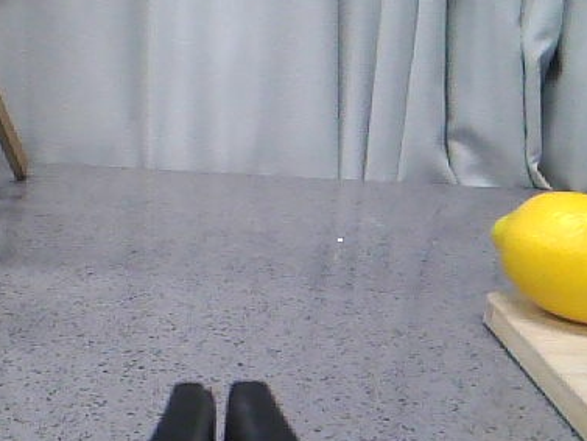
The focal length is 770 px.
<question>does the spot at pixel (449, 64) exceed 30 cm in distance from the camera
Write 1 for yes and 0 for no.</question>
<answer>1</answer>
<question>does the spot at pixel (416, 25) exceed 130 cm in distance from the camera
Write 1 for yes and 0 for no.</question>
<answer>0</answer>
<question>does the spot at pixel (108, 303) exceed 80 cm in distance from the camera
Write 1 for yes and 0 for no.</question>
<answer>0</answer>
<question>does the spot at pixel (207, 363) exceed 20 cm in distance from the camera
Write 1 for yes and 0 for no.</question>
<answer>1</answer>
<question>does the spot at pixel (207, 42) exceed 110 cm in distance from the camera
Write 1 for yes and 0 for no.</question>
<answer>0</answer>
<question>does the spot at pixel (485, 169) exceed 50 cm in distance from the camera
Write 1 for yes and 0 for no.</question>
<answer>1</answer>
